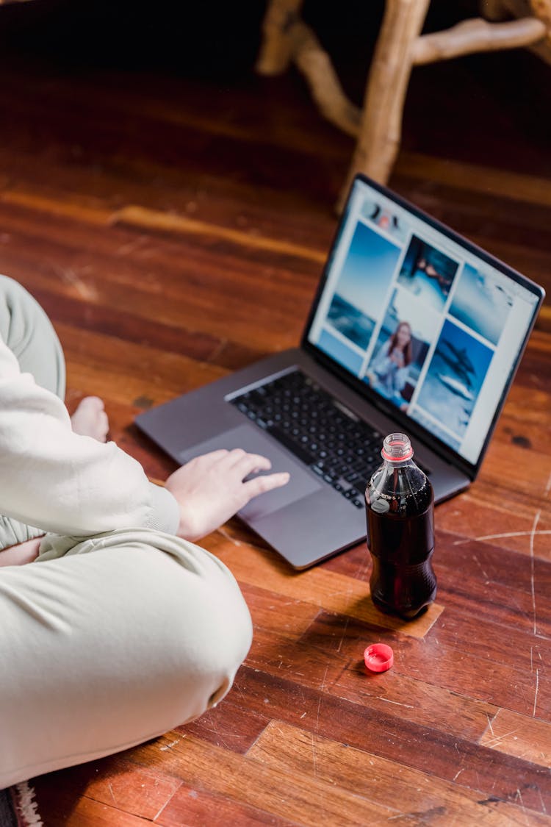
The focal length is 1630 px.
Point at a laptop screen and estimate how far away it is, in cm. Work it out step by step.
Pixel: (422, 317)
Opposite edges: (347, 201), (494, 419)
Apparent size = √((494 - 347)² + (419 - 201)²) = 263 px
Real size ≈ 27.9 cm
Distance = focal length × real size / apparent size = 1630 × 27.9 / 263 = 172.9 cm
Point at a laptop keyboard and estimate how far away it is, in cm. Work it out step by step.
Pixel: (317, 431)
Opposite edges: (257, 387), (369, 475)
Apparent size = √((369 - 257)² + (475 - 387)²) = 142 px
Real size ≈ 15.6 cm
Distance = focal length × real size / apparent size = 1630 × 15.6 / 142 = 179.1 cm
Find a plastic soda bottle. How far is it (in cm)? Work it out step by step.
Pixel: (400, 531)
Opposite edges: (397, 434), (405, 619)
Apparent size = √((405 - 397)² + (619 - 434)²) = 185 px
Real size ≈ 17.6 cm
Distance = focal length × real size / apparent size = 1630 × 17.6 / 185 = 155.1 cm
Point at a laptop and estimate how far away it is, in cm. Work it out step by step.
Pixel: (366, 377)
Opposite edges: (241, 513), (489, 255)
Apparent size = √((489 - 241)² + (513 - 255)²) = 358 px
Real size ≈ 38.5 cm
Distance = focal length × real size / apparent size = 1630 × 38.5 / 358 = 175.3 cm
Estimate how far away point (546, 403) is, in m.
1.93
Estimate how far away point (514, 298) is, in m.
1.62
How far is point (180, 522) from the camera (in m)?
1.60
